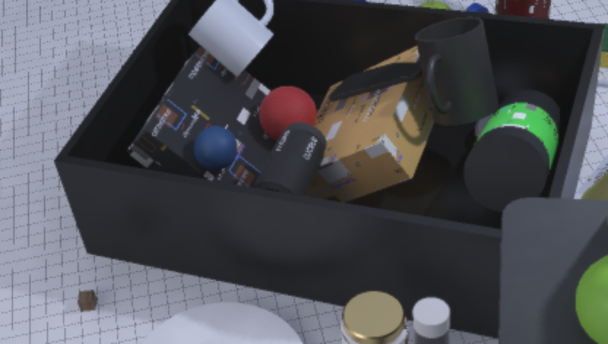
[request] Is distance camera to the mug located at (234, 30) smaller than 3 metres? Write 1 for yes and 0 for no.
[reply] 1
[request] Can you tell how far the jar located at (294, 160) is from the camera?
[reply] 1.26 metres.
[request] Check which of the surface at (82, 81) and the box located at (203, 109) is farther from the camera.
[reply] The surface at (82, 81).
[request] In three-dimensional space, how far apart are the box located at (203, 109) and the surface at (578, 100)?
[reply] 0.48 metres.
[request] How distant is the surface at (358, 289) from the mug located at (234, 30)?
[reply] 0.40 metres.
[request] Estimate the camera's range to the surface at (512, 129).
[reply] 1.15 metres.
